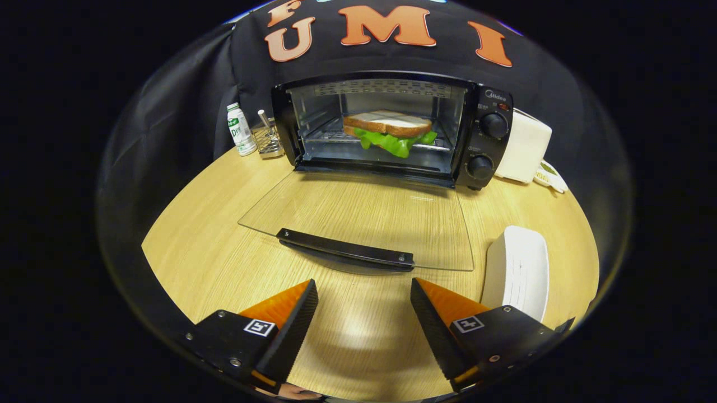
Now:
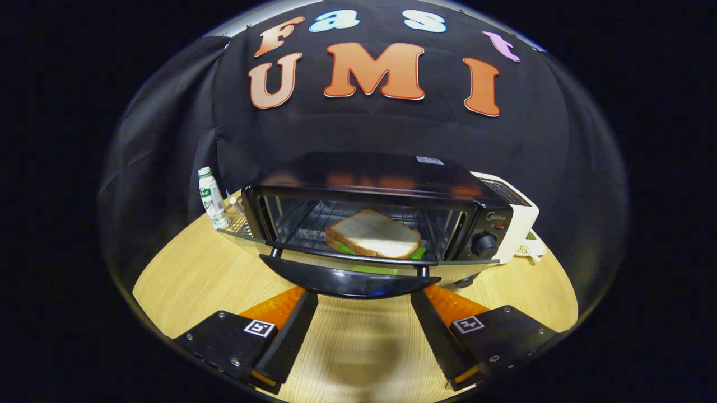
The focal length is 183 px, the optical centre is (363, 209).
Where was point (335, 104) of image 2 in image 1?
[352, 51]
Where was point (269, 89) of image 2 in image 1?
[287, 46]
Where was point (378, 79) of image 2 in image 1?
[391, 31]
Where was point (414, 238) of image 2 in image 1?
[426, 123]
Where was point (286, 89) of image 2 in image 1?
[304, 43]
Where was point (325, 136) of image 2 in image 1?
hidden
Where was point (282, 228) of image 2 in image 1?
[304, 126]
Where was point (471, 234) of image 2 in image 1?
[470, 114]
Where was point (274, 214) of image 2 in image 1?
[299, 112]
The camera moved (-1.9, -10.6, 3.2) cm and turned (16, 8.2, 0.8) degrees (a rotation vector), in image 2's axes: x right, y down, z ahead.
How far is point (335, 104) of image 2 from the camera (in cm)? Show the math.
Same point in image 1: (352, 51)
Lens distortion: too large to triangulate
Depth ≈ 51.9 cm
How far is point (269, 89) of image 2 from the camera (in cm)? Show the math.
Same point in image 1: (287, 46)
Lens distortion: too large to triangulate
Depth ≈ 50.1 cm
